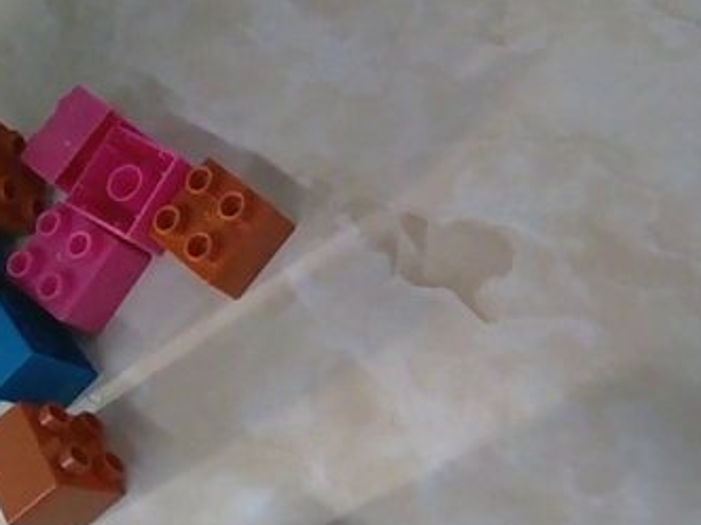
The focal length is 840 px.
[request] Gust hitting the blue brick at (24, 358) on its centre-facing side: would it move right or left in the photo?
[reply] Left.
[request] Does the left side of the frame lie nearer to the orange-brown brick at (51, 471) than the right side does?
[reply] Yes.
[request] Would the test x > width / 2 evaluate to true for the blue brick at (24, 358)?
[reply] No.
